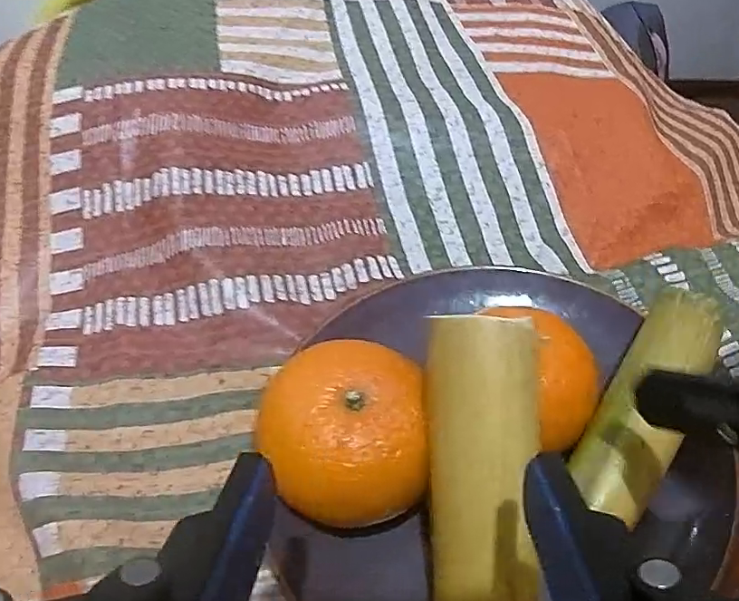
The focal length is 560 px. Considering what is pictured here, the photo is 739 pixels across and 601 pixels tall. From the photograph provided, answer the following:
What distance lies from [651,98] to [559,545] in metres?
0.445

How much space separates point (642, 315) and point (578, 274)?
5.6 centimetres

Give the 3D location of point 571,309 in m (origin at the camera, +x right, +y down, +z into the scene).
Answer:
(0.093, 0.004, 0.246)

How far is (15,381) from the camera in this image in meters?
0.230

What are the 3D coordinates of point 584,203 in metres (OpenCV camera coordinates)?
(0.130, -0.060, 0.317)

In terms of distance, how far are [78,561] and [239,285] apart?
14.9cm

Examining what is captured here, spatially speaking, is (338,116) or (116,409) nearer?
(116,409)

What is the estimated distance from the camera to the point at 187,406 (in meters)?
0.234

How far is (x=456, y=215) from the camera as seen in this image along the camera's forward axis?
0.314 meters

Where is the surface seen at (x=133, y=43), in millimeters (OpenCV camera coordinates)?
(-160, -173, 322)

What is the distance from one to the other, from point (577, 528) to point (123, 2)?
0.436 m

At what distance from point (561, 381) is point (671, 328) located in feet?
0.172

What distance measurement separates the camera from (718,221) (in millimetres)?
316

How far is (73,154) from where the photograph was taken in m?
0.285

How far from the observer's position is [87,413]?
8.79 inches

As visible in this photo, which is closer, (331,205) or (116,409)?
(116,409)

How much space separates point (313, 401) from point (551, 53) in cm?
36.0

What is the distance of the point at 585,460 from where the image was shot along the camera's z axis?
0.175m

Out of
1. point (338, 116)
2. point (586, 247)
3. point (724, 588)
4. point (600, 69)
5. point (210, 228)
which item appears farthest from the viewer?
point (600, 69)

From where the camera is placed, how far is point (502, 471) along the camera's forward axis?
14.8 cm

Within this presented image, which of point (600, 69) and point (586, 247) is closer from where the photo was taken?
point (586, 247)

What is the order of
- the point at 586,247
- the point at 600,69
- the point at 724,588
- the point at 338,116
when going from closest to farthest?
1. the point at 724,588
2. the point at 586,247
3. the point at 338,116
4. the point at 600,69

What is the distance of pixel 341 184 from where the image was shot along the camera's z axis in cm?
31.9
